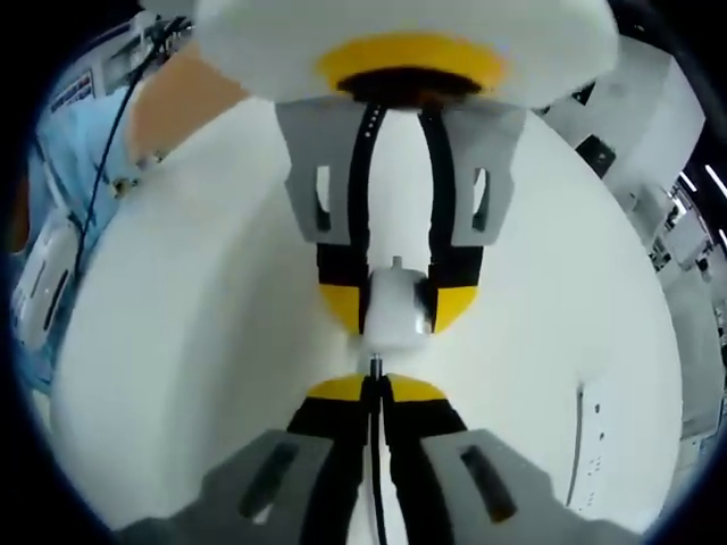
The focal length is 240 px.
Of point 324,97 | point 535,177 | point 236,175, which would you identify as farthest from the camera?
point 535,177

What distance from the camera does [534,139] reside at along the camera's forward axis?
1.829ft

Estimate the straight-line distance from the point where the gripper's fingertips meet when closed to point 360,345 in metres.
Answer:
0.03

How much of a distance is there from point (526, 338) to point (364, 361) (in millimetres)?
133

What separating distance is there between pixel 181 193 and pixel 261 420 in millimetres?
257

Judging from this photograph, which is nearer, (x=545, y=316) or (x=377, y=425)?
(x=377, y=425)

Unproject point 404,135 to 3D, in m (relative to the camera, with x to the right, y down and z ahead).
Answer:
(0.050, -0.216, 0.327)

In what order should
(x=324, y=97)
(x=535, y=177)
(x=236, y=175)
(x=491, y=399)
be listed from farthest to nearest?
1. (x=535, y=177)
2. (x=236, y=175)
3. (x=491, y=399)
4. (x=324, y=97)

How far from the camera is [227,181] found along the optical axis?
217 millimetres

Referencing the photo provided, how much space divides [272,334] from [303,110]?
127 millimetres

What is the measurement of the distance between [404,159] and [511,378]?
0.885 ft

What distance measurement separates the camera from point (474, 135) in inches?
2.72

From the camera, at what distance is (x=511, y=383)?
141 mm

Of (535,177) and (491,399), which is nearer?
(491,399)

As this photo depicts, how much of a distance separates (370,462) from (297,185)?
0.467 ft

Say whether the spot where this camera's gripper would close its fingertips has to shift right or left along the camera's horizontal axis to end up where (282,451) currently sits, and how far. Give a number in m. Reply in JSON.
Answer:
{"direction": "left", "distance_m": 0.038}

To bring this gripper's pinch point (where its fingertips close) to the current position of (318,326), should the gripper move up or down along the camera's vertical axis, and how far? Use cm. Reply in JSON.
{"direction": "up", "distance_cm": 2.2}

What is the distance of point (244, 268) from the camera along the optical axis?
163 mm

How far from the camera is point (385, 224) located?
20.7 cm

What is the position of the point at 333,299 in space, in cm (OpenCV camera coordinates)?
(-2.1, 1.3, 12.3)

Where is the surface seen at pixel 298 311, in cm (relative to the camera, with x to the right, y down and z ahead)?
(-4.9, 2.5, 15.2)

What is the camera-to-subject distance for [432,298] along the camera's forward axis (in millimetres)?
127

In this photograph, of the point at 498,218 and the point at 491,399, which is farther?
the point at 491,399

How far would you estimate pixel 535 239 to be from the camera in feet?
0.78

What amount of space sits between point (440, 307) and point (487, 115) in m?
0.09

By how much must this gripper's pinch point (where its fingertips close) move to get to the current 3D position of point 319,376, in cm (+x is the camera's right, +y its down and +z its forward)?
(-4.3, 0.6, 0.3)

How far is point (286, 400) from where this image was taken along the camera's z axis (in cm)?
11.9
